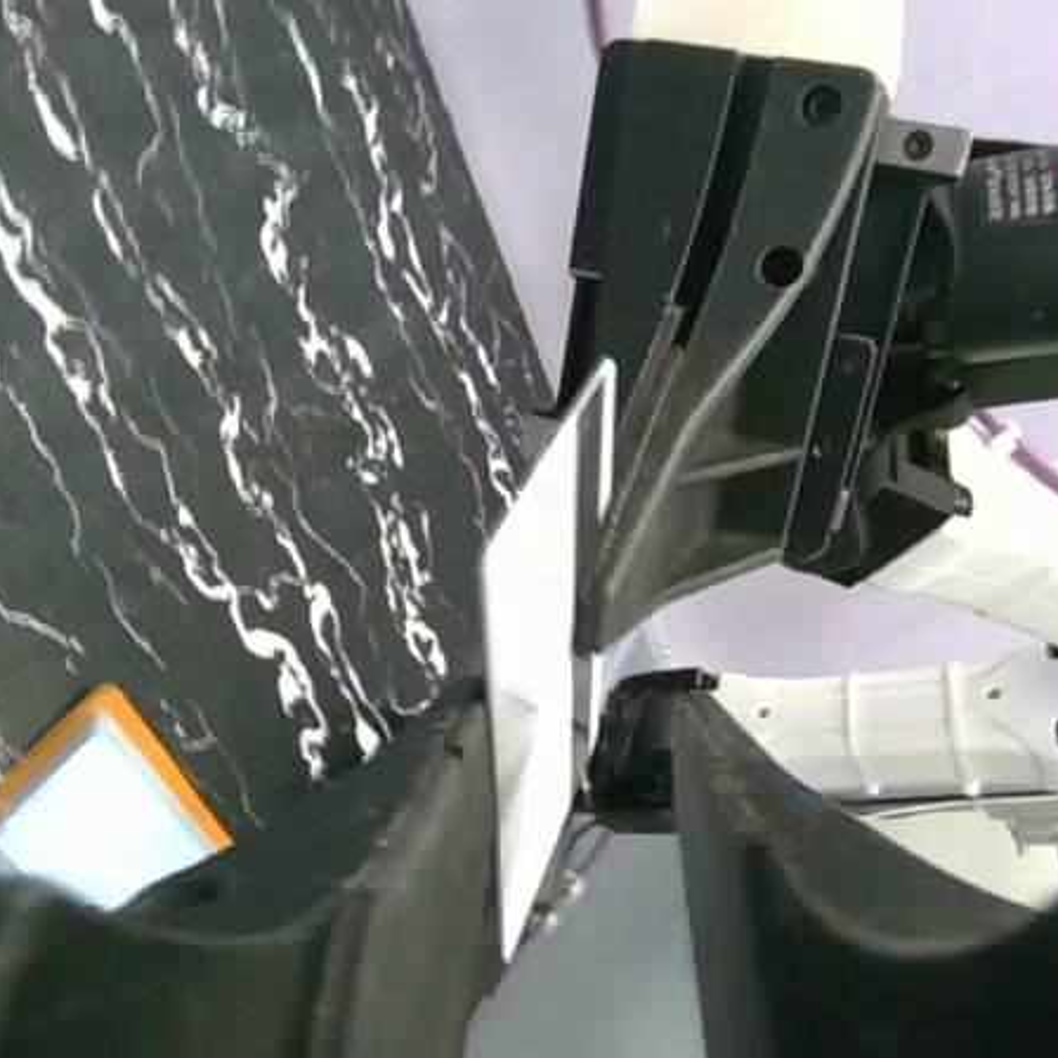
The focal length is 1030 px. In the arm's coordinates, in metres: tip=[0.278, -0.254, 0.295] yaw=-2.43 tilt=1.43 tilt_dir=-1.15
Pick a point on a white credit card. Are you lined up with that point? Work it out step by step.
White credit card: at (560, 501)
Where the gripper would land, going straight down: (539, 702)
Offset right in the image ≈ -0.011 m, after correcting for the viewing angle (in raw pixels, the point is right of the landing spot)
Offset up in the image ≈ 0.025 m
Image right, in the arm's axes = (cos(yaw), sin(yaw)) = (cos(-2.43), sin(-2.43)) = (-0.757, -0.653)
Image up, in the arm's axes = (-sin(yaw), cos(yaw)) = (0.653, -0.757)
Move = offset right * image right + offset up * image up = -0.011 * (-0.757, -0.653) + 0.025 * (0.653, -0.757) = (0.025, -0.012) m
Target = tip + move = (0.278, -0.254) + (0.025, -0.012) = (0.303, -0.266) m
Distance to move = sqrt(0.025^2 + (-0.012)^2) = 0.028 m
Lined up (within 0.02 m)? 0.028 >= 0.02, so no
